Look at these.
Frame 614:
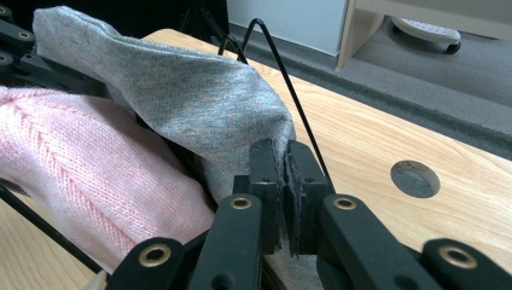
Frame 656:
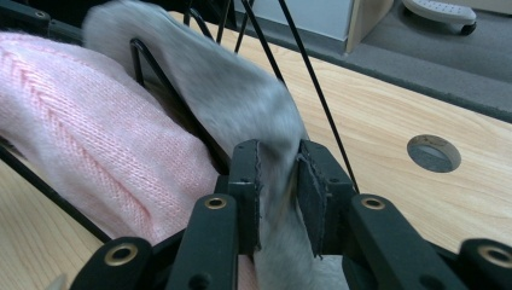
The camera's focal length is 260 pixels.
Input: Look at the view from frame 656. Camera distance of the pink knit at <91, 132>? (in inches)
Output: The distance from the camera to the pink knit at <91, 132> is 3.2in.
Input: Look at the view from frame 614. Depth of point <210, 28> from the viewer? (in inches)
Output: Point <210, 28> has a depth from the camera of 56.9in.
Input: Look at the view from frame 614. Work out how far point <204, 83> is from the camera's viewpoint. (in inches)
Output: From the look of it, point <204, 83> is 3.8in from the camera.
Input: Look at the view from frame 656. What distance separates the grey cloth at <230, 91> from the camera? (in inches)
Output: The grey cloth at <230, 91> appears at a camera distance of 4.0in.
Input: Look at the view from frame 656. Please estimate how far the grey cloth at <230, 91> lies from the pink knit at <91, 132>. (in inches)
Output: The 3D distance between the grey cloth at <230, 91> and the pink knit at <91, 132> comes to 1.9in.
